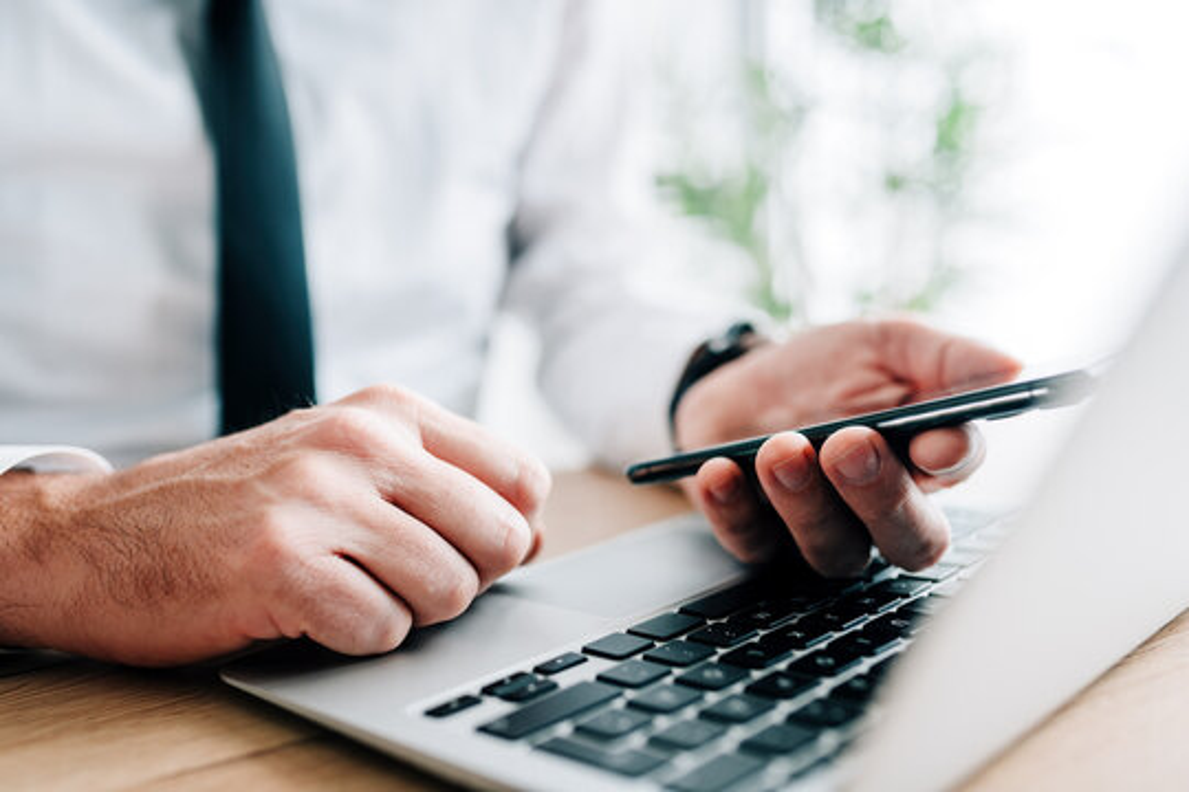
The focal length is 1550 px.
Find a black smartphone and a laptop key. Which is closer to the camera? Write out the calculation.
Black smartphone: pixel (897, 421), depth ≈ 49.5 cm
Laptop key: pixel (551, 709), depth ≈ 40.8 cm
Compare the depths: 40.8 < 49.5
Closer to the camera: laptop key
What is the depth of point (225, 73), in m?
0.708
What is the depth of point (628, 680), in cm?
42.4
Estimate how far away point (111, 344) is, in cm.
74.2
